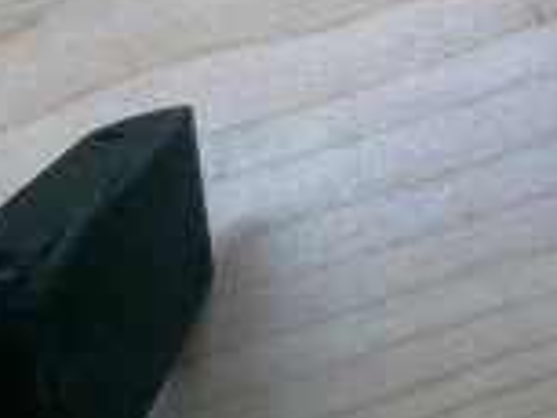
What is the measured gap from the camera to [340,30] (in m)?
0.116

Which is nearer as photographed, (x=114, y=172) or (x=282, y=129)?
(x=114, y=172)

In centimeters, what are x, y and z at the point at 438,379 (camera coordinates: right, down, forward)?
(1.9, 2.1, 9.5)

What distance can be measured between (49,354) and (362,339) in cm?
4.1

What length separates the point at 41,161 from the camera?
11.7 centimetres

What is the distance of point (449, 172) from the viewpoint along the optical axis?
10.4 centimetres

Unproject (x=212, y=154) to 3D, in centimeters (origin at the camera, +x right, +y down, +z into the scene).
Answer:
(-0.8, -0.8, 11.3)

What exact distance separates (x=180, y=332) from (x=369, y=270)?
25 mm

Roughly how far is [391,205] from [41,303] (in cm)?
5.0

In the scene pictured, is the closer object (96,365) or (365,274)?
(96,365)

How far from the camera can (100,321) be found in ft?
0.246

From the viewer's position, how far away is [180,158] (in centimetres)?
8.9

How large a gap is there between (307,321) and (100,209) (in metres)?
0.035

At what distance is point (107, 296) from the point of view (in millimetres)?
76

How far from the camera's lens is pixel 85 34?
0.408ft

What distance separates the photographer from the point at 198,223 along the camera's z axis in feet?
0.306

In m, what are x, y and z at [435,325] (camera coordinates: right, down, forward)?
(0.020, 0.015, 0.097)

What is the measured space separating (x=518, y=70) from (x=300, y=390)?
5.3 centimetres

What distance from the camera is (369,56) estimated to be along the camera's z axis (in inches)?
4.48

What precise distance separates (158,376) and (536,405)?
1.69 inches
